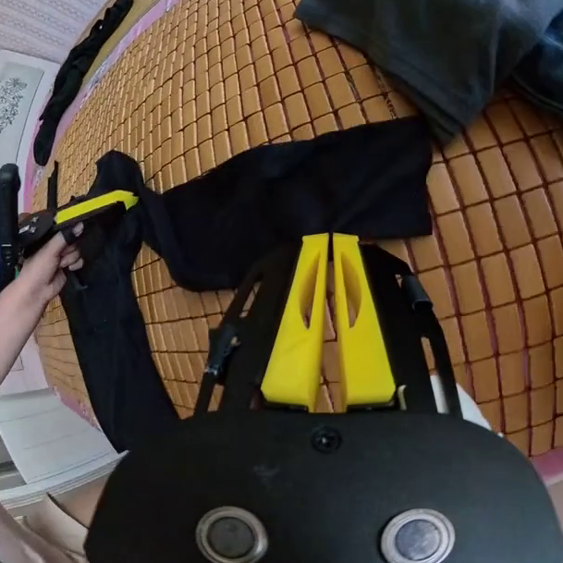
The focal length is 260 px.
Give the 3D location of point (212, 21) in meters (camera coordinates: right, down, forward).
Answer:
(-0.147, -0.431, 0.295)

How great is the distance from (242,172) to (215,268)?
11.2cm

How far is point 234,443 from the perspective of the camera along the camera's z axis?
51mm

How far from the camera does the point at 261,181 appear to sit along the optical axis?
0.823 feet

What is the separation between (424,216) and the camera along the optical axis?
0.606ft

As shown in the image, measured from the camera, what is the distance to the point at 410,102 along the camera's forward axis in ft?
0.579

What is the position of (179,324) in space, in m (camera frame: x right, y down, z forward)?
(-0.139, 0.060, 0.347)

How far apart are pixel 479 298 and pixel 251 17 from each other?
469 mm

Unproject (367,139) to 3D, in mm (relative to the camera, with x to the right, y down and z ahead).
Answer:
(75, -127, 199)

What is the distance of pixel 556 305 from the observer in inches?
5.32

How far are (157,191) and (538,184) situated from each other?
463 mm

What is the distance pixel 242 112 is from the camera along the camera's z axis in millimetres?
272

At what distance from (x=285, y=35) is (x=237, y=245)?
10.80 inches

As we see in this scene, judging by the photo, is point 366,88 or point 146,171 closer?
point 366,88

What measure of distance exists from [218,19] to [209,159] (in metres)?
0.280

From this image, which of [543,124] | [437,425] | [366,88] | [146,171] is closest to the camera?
[437,425]

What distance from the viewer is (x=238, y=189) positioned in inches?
10.56

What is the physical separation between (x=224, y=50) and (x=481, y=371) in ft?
1.671

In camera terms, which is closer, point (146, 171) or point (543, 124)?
point (543, 124)

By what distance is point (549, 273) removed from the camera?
5.37 inches

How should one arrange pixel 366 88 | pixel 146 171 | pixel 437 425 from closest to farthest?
pixel 437 425 < pixel 366 88 < pixel 146 171

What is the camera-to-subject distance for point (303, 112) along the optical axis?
0.232 meters

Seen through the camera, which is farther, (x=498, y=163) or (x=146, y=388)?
(x=146, y=388)
